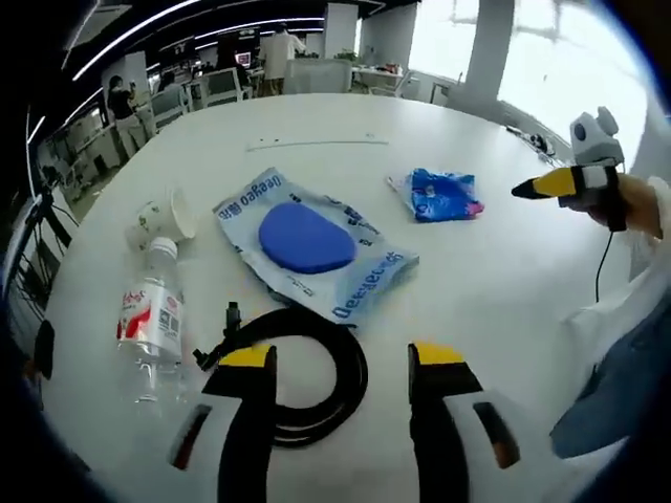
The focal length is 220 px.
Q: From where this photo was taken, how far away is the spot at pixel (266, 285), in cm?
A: ~18.2 cm
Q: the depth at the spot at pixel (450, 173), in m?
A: ~0.348 m
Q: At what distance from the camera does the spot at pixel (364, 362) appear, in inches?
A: ~5.9 in
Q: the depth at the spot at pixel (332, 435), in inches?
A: ~4.5 in
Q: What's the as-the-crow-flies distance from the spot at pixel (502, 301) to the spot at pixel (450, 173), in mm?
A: ~248 mm
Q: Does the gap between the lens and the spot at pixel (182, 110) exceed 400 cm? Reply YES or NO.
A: NO
